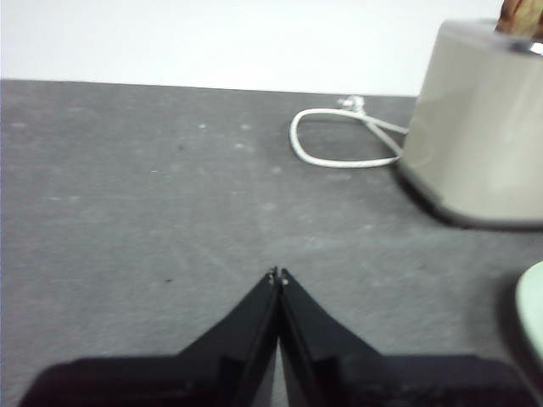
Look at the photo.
Query: What is the depth gap between the gripper fingertips and the toaster at (478, 127), along the approach direction only? (in inches) Return JSON.
Result: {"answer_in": 9.3}
Query: Compute the x-y correction (tool frame, no approach) needed to point the gripper at the toaster at (478, 127). (in inches) Return JSON. Use signs: + is right and down.
Result: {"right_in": 7.1, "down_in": -0.6}
